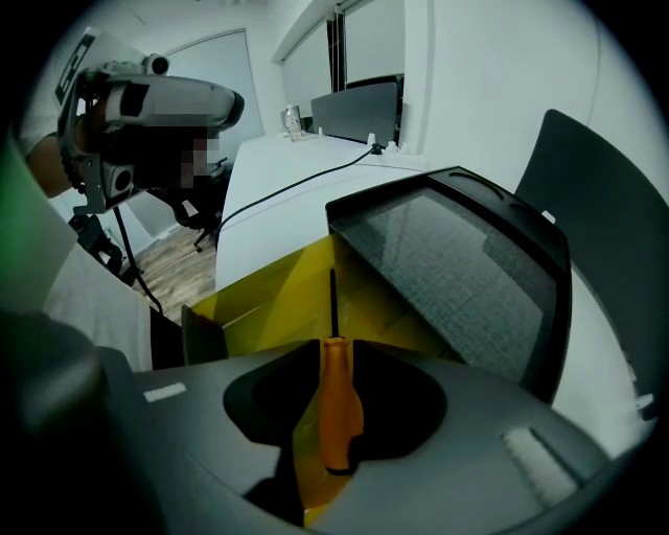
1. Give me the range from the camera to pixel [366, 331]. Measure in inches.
approx. 5.3 in
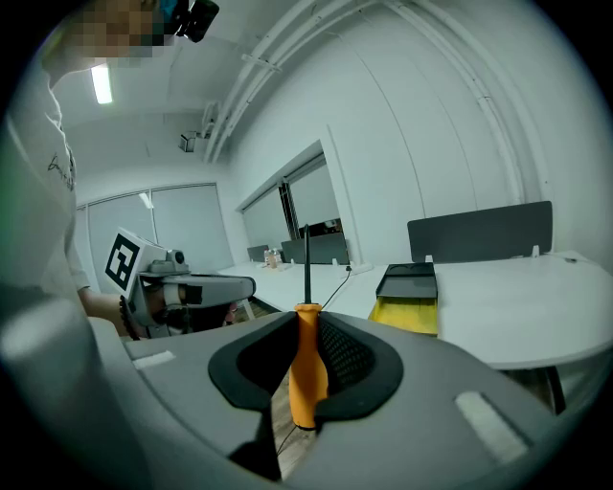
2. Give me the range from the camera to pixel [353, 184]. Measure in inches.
approx. 37.5 in
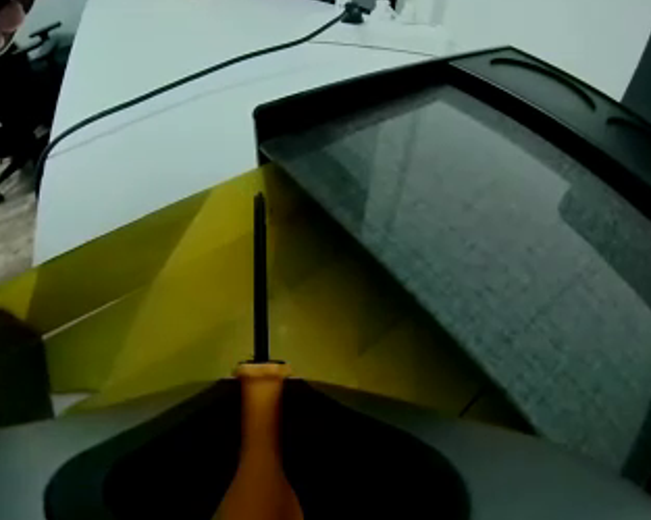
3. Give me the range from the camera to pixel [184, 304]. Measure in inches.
approx. 5.9 in
